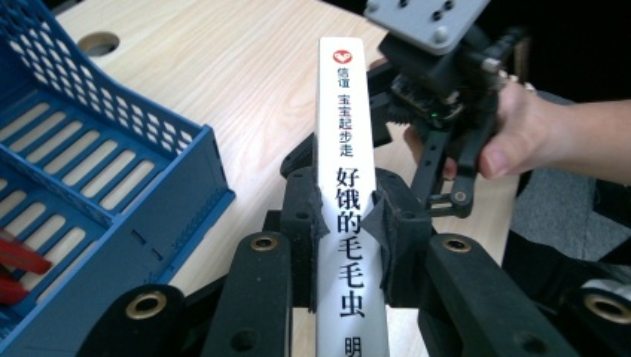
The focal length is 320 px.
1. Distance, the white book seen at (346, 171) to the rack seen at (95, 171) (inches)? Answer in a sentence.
In the real scene, the white book seen at (346, 171) and the rack seen at (95, 171) are separated by 11.6 inches, point to point.
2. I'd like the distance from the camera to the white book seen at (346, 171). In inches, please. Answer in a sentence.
The camera is separated from the white book seen at (346, 171) by 4.0 inches.
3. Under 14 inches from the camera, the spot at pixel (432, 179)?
Yes.
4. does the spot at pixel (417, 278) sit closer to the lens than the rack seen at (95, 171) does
Yes.
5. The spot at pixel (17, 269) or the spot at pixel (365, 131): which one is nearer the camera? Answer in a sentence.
Looking at the spot at pixel (17, 269) and the spot at pixel (365, 131), the camera sits closer to the spot at pixel (365, 131).
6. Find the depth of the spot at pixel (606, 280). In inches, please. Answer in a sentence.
The estimated depth of the spot at pixel (606, 280) from the camera is 13.4 inches.
